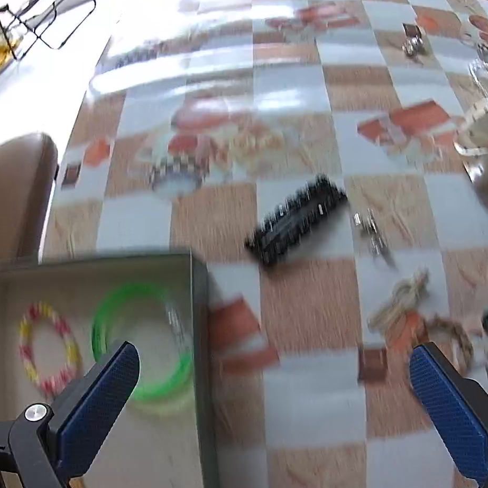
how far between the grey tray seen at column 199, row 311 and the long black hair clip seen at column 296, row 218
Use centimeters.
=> Approximately 9.1 centimeters.
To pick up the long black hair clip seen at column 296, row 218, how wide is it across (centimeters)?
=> Approximately 2.8 centimeters.
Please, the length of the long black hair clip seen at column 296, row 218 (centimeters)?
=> Approximately 8.1 centimeters.
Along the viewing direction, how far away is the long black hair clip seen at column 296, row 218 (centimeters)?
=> Approximately 22.6 centimeters.
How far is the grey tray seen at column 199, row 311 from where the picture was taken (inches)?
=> Approximately 7.8 inches.
